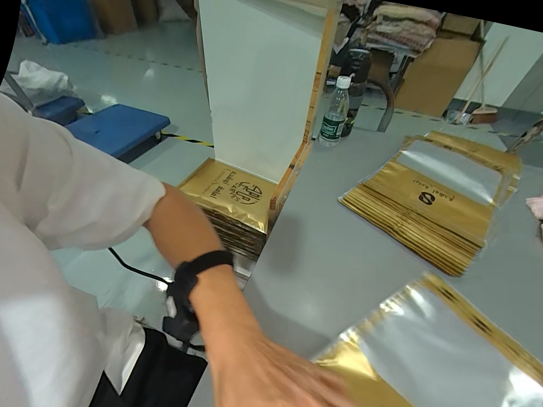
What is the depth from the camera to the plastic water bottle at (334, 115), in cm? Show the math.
Edges: (346, 76), (326, 145)
True size across the line of sight ≈ 19.7 cm
Size in pixels = √((346 - 326)² + (145 - 76)²) = 72 px
Focal length ≈ 230 px
Depth = focal length × true size / size in pixels = 230 × 19.7 / 72 = 62.9 cm
